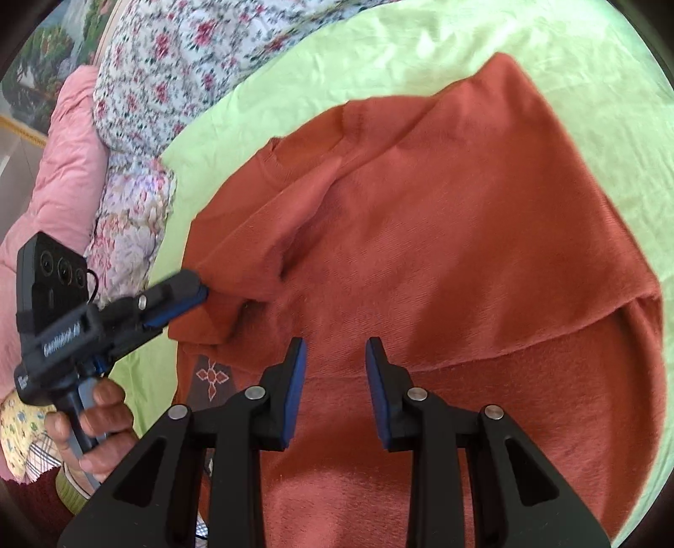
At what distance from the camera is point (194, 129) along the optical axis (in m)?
0.42

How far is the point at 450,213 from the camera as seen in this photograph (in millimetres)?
151

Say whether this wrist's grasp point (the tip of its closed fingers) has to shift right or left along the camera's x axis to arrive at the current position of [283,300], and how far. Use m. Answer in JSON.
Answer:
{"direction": "left", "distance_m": 0.038}

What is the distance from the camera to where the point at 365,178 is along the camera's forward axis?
0.655 ft

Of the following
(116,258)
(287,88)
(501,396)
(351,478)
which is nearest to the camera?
(501,396)

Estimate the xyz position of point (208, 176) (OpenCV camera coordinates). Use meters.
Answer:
(-0.236, -0.190, 0.421)

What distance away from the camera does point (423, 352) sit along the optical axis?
0.13 m

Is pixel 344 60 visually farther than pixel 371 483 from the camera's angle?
Yes

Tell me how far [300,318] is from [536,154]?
190 mm

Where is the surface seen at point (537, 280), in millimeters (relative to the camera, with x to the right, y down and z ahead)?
(99, 1, 98)

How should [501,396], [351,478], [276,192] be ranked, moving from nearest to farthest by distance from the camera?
[501,396], [351,478], [276,192]

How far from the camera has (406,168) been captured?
18.1 cm

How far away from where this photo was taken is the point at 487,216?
130 mm

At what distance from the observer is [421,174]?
17.2 centimetres

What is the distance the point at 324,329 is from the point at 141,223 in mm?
606

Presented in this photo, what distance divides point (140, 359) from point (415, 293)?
0.58m

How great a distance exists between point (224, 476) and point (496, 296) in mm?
134

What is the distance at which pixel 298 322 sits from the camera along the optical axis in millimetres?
172

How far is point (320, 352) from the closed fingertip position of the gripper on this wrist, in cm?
2.5

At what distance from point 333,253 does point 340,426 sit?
0.11 m

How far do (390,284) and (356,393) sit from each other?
2.62 inches

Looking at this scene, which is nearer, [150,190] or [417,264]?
[417,264]

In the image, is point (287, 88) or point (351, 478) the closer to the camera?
point (351, 478)

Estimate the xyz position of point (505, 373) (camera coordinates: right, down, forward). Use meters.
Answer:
(0.082, 0.046, 0.098)

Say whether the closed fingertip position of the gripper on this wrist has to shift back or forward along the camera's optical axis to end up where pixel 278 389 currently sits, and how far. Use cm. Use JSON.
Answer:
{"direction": "back", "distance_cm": 4.4}

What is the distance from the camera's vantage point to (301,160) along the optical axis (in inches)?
9.30

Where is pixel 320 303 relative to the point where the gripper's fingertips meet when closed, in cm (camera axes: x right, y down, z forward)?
(-1.0, -2.0, 3.3)
